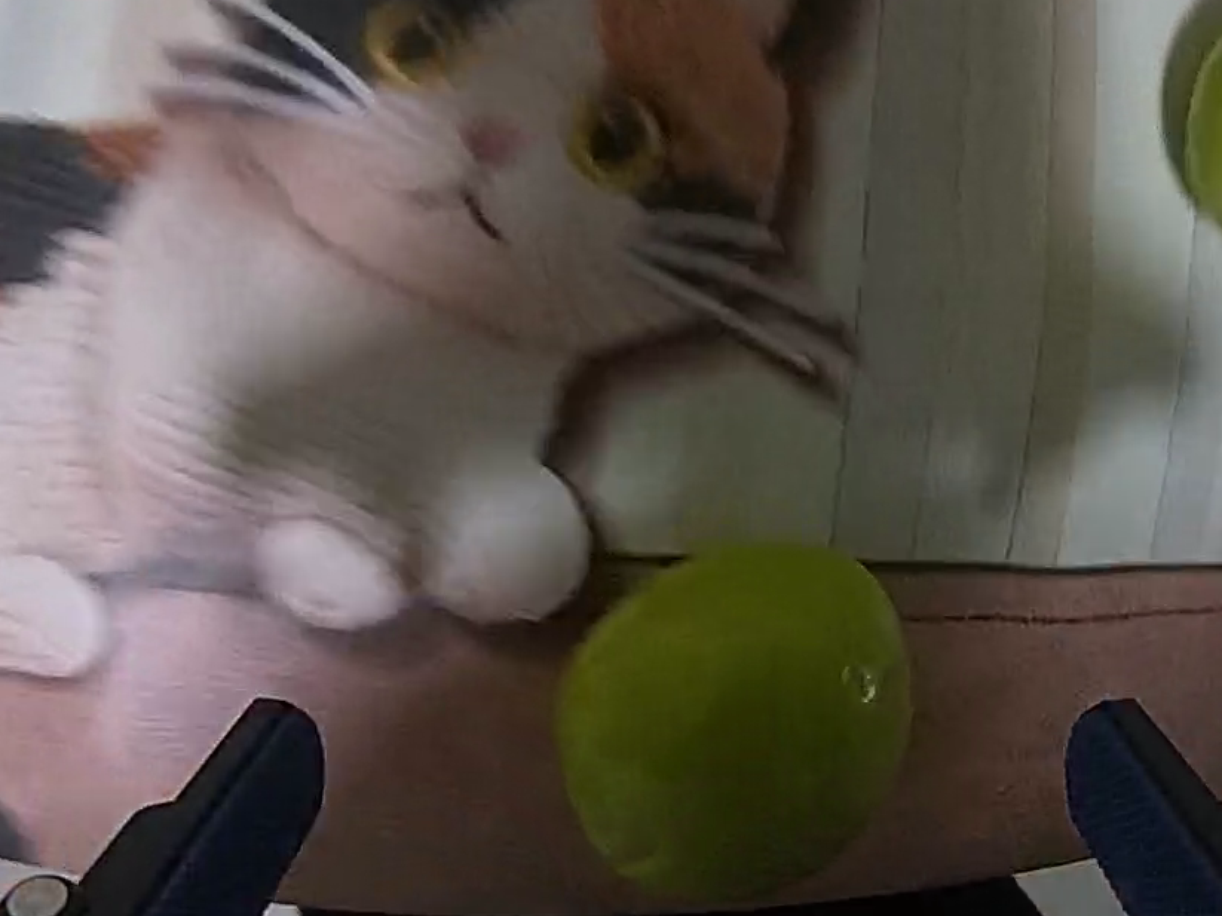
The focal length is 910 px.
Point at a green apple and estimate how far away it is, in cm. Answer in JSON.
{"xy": [737, 714], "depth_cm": 12.3}
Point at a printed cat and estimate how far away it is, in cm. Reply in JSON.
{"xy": [275, 333], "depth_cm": 14.3}
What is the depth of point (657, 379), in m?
0.156
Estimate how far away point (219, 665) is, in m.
0.150
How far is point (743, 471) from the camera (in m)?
0.161
